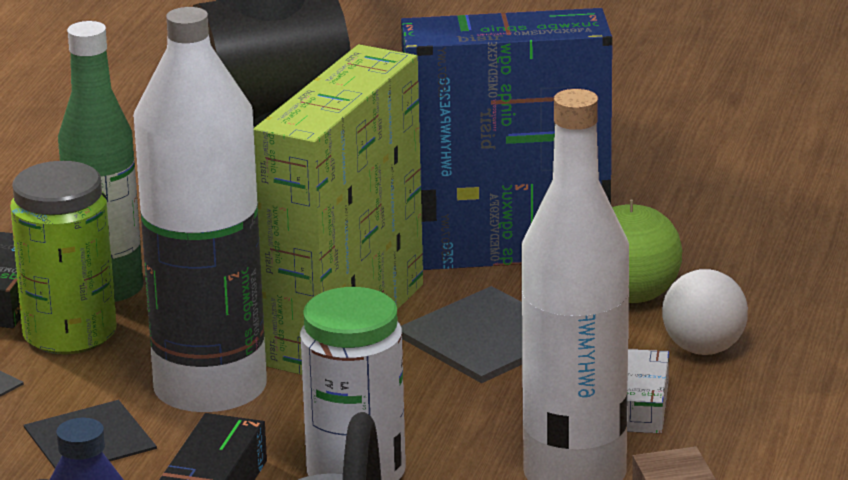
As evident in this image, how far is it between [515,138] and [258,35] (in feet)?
0.75

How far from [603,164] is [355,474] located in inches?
34.59

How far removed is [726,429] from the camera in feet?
7.40

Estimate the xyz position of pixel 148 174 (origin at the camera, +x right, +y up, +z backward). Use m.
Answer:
(-0.204, 0.048, -2.216)

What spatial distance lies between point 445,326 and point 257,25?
0.30 metres

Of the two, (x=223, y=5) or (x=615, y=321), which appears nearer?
(x=615, y=321)

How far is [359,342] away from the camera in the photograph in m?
2.12

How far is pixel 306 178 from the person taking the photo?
2254mm

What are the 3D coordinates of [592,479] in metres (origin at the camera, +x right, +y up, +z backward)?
(0.122, -0.174, -2.173)

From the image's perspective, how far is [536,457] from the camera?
2178 millimetres

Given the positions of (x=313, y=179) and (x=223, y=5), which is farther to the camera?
(x=223, y=5)

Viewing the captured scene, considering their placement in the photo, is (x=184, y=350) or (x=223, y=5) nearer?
(x=184, y=350)

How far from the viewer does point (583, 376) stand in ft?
6.99

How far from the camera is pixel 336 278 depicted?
2315 millimetres

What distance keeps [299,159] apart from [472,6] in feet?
2.49

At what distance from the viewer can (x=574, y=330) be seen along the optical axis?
2.11 meters

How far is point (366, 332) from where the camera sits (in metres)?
2.12

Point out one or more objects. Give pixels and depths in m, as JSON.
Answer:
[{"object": "ball", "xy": [705, 312], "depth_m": 2.314}, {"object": "bottle", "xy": [200, 226], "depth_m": 2.220}]
